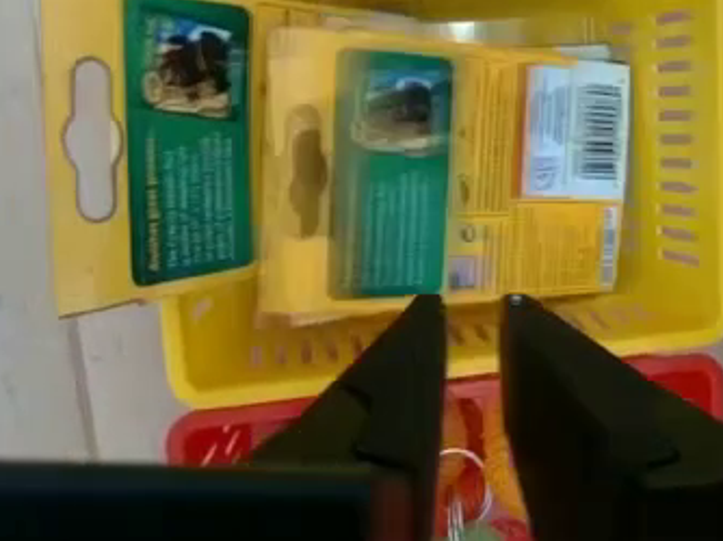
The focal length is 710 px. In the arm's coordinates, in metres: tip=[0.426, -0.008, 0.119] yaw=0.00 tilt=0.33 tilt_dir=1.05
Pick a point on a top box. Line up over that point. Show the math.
Top box: pixel (438, 180)
Where the gripper would land: (396, 253)
Offset right in the image ≈ 0.012 m
Offset up in the image ≈ 0.019 m
Image right, in the arm's axes = (cos(yaw), sin(yaw)) = (cos(0.00), sin(0.00)) = (1.000, 0.000)
Image up, in the arm's axes = (-sin(yaw), cos(yaw)) = (0.000, 1.000)
Move = offset right · image right + offset up · image up = 0.012 · (1.000, 0.000) + 0.019 · (0.000, 1.000) = (0.012, 0.019) m
Goal = tip + move = (0.426, -0.008) + (0.012, 0.019) = (0.438, 0.011) m
Length of the move = √(0.012² + 0.019²) = 0.022 m
Lined up already (within 0.02 m)? 0.022 ≥ 0.02, so no
